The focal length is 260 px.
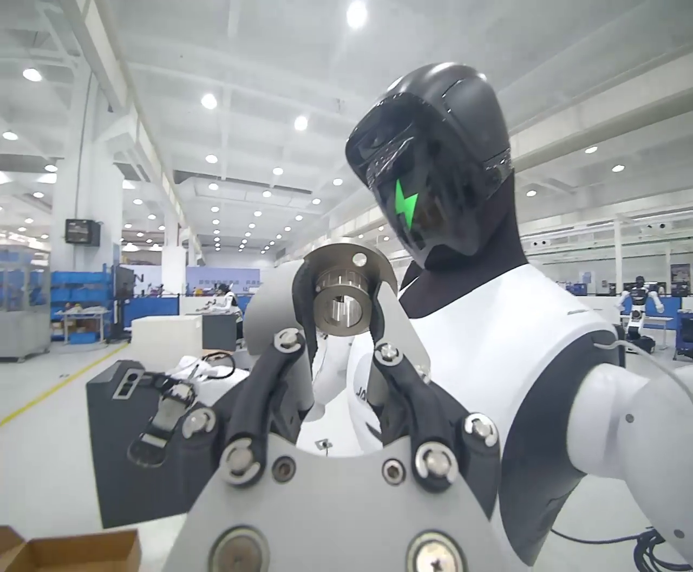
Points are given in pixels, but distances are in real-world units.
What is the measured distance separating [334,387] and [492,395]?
436 mm

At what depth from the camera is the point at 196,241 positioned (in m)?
7.849

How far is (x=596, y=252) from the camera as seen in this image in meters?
6.262

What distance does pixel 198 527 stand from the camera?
0.163 ft

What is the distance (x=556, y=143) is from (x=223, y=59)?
6.439 meters

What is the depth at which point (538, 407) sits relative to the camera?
0.653 ft

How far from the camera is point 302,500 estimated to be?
2.17 inches

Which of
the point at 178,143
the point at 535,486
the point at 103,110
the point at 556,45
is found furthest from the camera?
the point at 178,143

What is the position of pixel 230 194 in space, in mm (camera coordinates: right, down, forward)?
(-3191, -2841, 7638)

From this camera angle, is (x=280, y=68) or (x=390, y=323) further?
(x=280, y=68)

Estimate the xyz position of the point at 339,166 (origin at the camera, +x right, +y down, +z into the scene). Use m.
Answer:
(0.035, -3.250, 6.808)

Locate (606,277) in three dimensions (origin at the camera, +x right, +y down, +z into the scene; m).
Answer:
(6.728, -0.298, 6.062)

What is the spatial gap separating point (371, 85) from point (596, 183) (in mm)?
6170

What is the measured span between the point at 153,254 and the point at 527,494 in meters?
9.135

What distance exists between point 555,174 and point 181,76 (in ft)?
27.310

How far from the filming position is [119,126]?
4.409 meters

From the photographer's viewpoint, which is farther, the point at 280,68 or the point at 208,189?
the point at 208,189

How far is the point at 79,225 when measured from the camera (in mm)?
4480

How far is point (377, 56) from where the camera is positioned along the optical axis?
4.097 metres

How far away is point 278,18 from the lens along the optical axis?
3.459 meters

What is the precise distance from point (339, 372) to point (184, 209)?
8.903 metres

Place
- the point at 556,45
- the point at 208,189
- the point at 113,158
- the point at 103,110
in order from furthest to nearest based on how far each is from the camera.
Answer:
the point at 208,189 → the point at 113,158 → the point at 103,110 → the point at 556,45

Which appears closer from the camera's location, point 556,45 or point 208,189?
point 556,45
